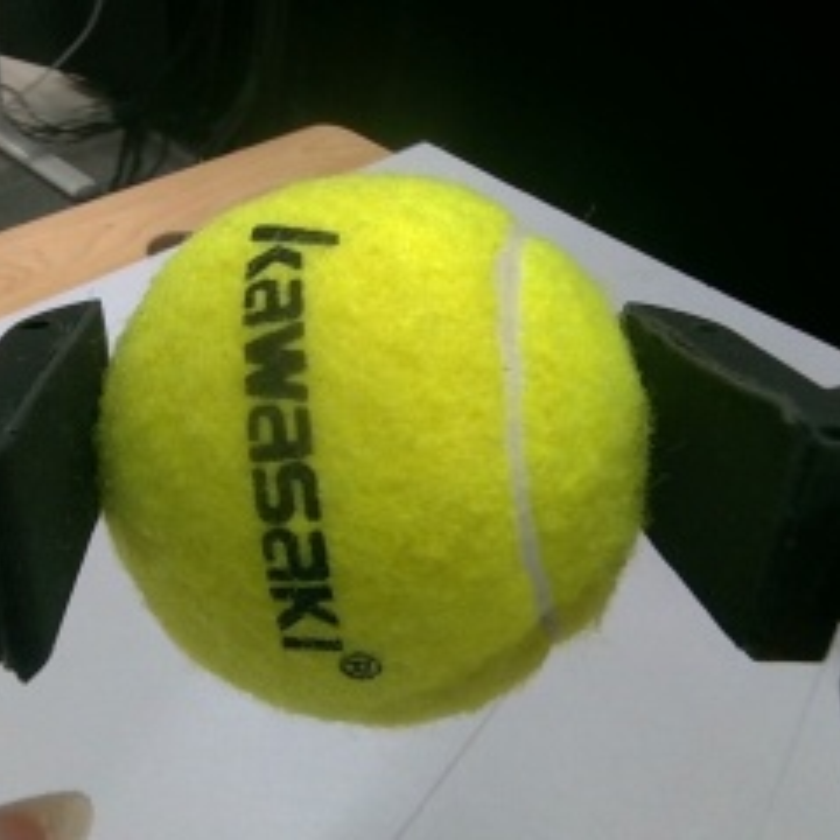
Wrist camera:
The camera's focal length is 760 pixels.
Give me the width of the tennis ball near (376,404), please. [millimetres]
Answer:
55 mm
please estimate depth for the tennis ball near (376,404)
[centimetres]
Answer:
6.2 cm
